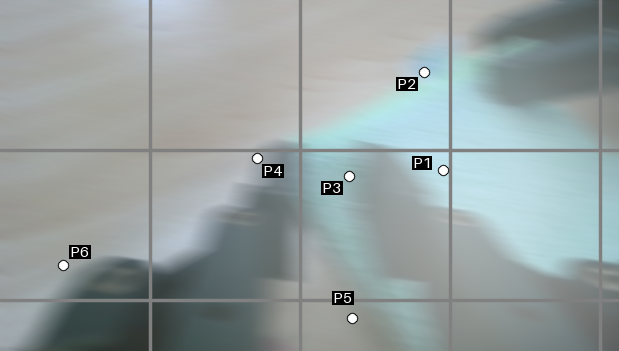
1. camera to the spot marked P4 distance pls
Around 0.114 m
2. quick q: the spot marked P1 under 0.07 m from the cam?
No
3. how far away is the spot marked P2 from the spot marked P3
Around 0.055 m
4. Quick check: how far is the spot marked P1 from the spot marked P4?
Around 0.065 m
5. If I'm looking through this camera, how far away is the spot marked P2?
Around 0.123 m
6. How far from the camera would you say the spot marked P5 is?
Around 0.097 m
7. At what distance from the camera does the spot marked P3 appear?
Around 0.103 m
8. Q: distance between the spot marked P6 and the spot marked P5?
Around 0.086 m
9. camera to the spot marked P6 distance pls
Around 0.090 m
